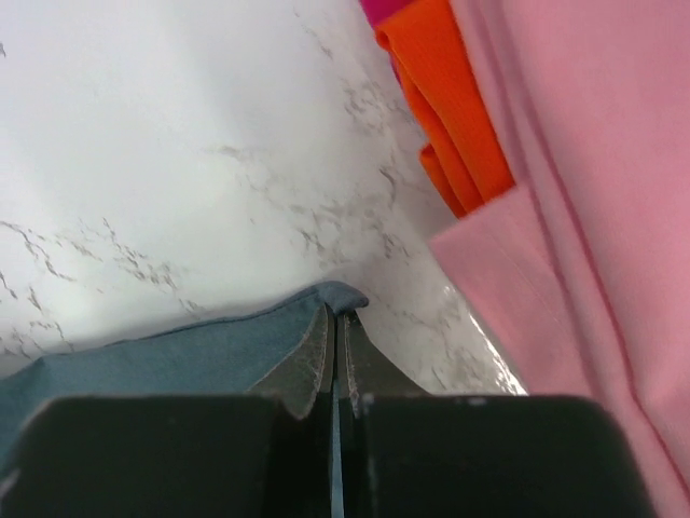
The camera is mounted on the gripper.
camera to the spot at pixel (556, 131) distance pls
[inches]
3.1

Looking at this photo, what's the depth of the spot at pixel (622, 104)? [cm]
7.6

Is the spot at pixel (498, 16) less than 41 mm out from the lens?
no

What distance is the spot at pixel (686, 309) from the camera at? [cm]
8.1

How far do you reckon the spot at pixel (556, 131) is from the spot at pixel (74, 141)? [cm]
17.2

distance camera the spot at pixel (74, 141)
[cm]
16.5

